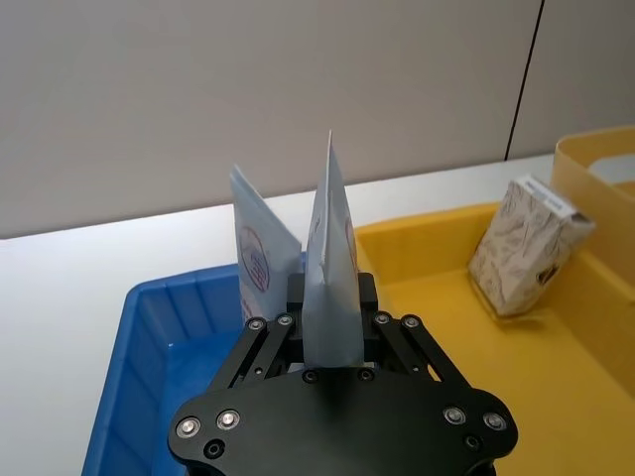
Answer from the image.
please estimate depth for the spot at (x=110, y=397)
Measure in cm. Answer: 23.3 cm
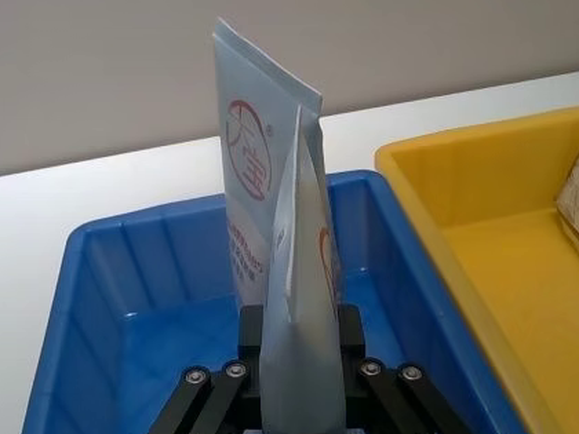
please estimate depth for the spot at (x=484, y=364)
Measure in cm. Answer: 20.3 cm
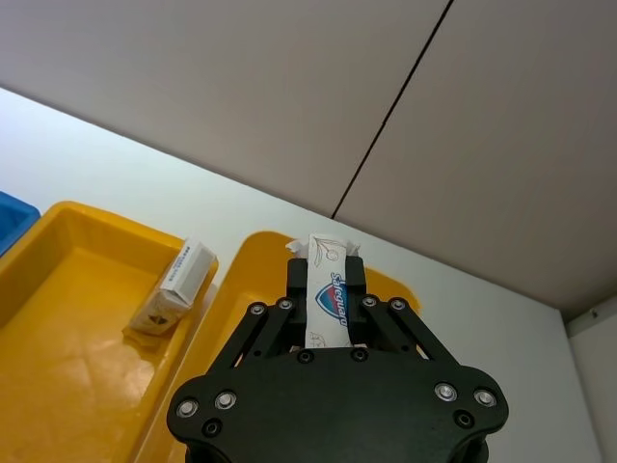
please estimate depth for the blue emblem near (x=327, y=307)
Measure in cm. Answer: 15.8 cm
